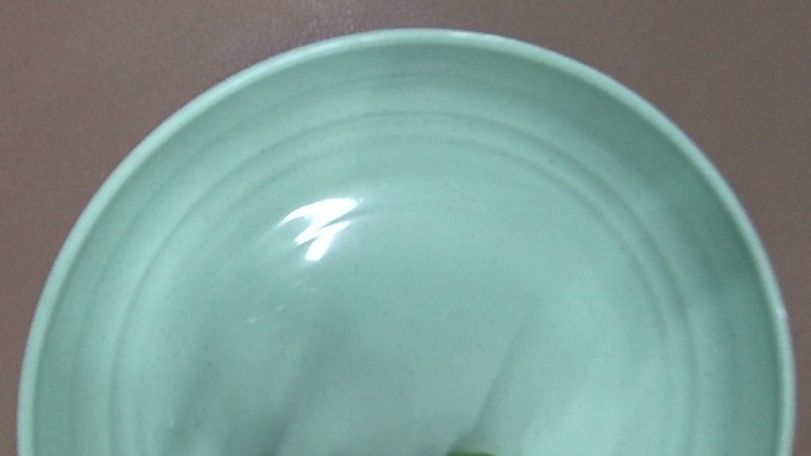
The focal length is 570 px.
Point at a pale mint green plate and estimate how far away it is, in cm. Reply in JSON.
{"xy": [405, 221], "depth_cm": 15.9}
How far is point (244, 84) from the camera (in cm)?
12.8
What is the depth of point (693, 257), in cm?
15.6
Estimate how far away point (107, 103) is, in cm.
14.9
